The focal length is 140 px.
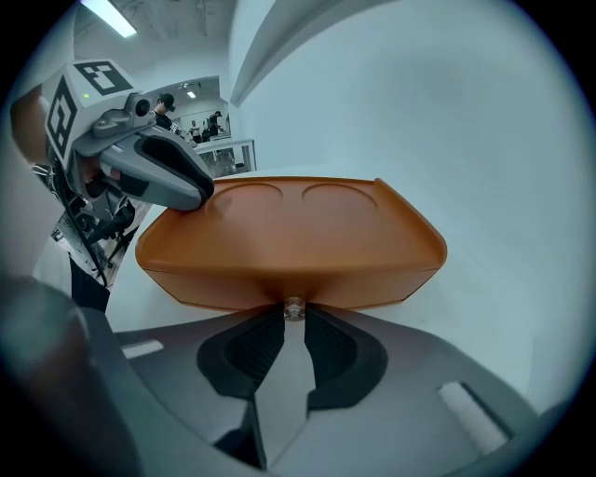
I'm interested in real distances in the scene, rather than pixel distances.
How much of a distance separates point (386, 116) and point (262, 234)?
0.44 meters

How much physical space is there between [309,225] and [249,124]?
7.642 ft

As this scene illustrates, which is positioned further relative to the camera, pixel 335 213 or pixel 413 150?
pixel 413 150

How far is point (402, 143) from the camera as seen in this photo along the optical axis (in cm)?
26.5

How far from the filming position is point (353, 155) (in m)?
0.42

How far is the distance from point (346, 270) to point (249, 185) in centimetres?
13.5

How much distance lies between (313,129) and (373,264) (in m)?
0.69

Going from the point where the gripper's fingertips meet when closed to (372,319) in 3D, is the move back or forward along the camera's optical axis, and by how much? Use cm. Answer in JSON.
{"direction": "back", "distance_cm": 3.5}

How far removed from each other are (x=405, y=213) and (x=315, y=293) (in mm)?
120

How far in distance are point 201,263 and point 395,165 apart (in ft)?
1.46

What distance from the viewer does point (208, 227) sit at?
110 mm

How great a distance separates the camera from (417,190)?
0.898 ft

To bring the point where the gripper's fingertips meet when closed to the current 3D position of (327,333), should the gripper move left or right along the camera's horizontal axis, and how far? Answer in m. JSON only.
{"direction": "right", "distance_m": 0.025}

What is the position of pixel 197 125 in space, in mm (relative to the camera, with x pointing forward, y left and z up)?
(2656, 2633, 2933)

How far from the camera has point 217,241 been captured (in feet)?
0.33

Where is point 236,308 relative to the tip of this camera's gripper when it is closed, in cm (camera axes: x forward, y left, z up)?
(0.7, 4.9, -1.2)

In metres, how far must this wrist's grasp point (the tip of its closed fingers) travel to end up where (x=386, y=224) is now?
0.11

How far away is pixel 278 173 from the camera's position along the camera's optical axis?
421 millimetres

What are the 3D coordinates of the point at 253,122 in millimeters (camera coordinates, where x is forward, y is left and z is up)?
(1423, 547, 1415)

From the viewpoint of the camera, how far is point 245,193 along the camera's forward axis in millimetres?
141

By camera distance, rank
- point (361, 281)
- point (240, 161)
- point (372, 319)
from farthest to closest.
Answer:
point (240, 161) → point (361, 281) → point (372, 319)

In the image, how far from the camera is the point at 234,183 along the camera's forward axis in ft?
0.51

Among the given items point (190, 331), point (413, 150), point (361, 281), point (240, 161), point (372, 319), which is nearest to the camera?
point (190, 331)

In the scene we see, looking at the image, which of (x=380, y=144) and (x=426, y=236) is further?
(x=380, y=144)

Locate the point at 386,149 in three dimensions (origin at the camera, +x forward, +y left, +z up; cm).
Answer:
(31.3, -24.2, 23.9)

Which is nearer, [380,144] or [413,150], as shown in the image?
[413,150]

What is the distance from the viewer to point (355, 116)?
35.3cm
